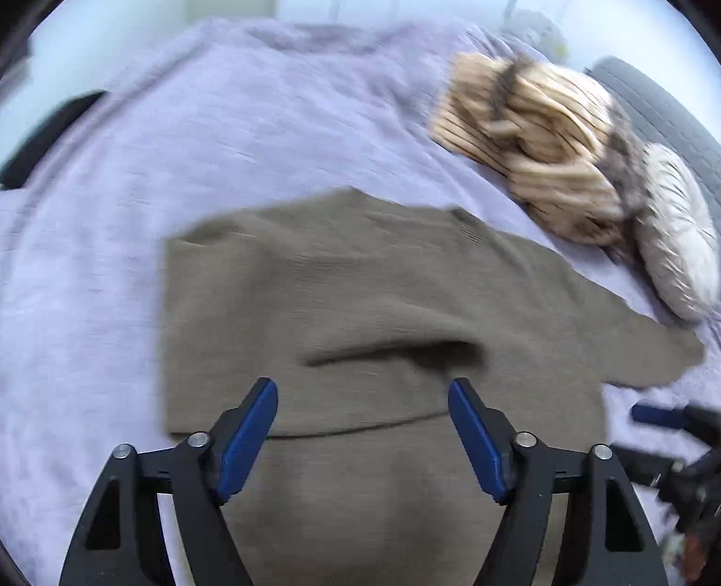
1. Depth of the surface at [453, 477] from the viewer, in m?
approximately 0.175 m
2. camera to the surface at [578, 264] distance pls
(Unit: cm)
approximately 34.0 cm
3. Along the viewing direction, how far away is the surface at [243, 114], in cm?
approximately 32.7 cm
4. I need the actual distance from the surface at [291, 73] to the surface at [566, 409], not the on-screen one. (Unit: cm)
approximately 64.9 cm
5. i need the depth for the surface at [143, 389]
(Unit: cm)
approximately 16.5 cm
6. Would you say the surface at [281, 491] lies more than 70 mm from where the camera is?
yes
